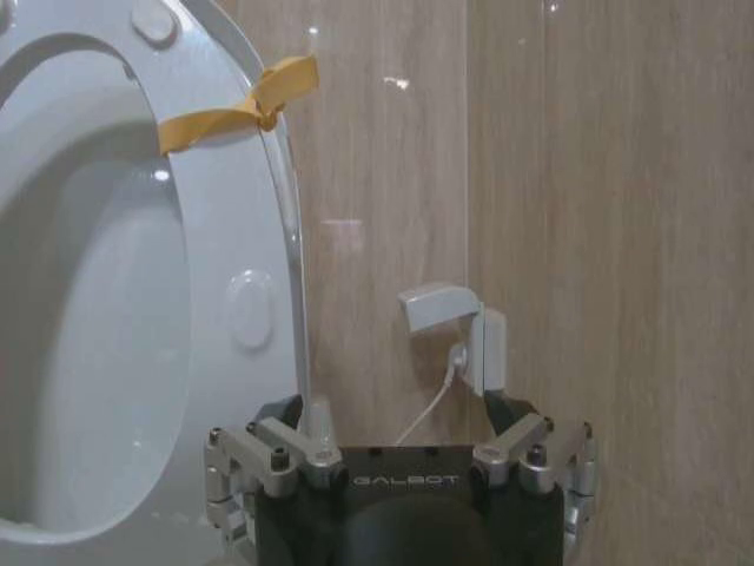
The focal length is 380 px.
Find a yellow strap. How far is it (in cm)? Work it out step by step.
Pixel: (286, 81)
Edge pixels: (162, 154), (317, 74)
Size in the image = √((317 − 162)² + (154 − 74)²) = 174 px
Physical size ≈ 13.4 cm
Depth = focal length × physical size / size in the image = 380 × 13.4 / 174 = 29.3 cm
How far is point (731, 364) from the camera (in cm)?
29.3
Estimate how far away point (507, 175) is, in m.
0.655
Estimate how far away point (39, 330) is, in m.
0.365
